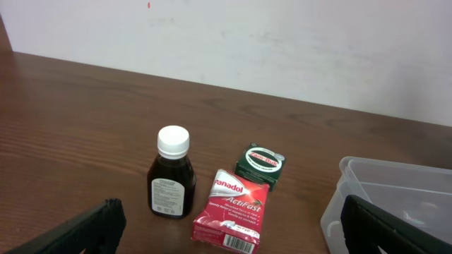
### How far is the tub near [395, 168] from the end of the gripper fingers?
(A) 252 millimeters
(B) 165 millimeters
(A) 252 millimeters

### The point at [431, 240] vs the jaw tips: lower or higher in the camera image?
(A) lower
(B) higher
(A) lower

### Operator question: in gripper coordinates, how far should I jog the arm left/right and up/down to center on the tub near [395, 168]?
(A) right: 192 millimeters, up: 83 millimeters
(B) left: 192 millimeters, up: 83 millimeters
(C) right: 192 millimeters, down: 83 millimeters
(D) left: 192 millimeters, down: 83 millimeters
(C) right: 192 millimeters, down: 83 millimeters

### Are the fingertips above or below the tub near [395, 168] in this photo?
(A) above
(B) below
(B) below

